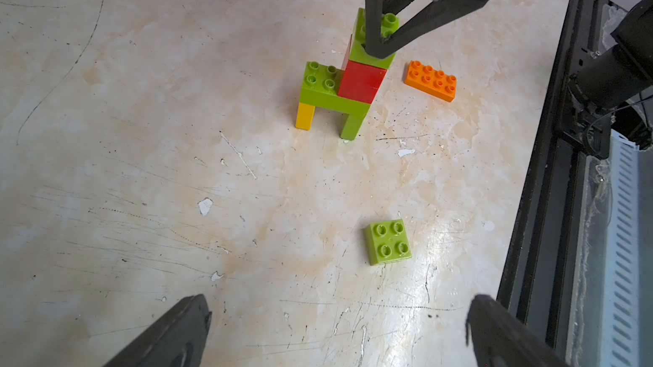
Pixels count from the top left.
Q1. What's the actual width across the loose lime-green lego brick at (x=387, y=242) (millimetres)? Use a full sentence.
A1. Edge to edge, the loose lime-green lego brick at (x=387, y=242) spans 36 millimetres.

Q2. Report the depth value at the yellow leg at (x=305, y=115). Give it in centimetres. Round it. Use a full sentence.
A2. Looking through the camera, the yellow leg at (x=305, y=115) is about 28 centimetres away.

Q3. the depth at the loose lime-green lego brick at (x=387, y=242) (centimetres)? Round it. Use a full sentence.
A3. The depth of the loose lime-green lego brick at (x=387, y=242) is 24 centimetres.

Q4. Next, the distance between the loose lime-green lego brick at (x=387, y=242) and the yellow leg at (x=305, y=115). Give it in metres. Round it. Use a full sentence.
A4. Measured point to point, the loose lime-green lego brick at (x=387, y=242) and the yellow leg at (x=305, y=115) are 0.13 metres apart.

